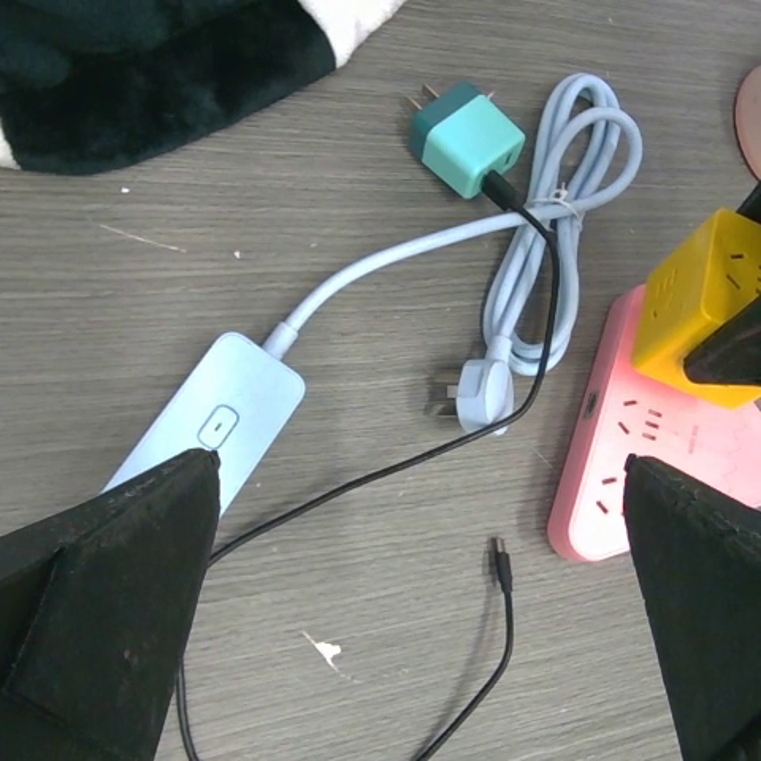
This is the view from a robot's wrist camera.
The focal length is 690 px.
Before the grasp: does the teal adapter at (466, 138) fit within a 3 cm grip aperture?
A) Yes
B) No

B

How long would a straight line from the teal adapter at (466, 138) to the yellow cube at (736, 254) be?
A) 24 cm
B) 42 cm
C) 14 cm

C

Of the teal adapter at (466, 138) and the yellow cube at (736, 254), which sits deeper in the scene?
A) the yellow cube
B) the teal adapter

B

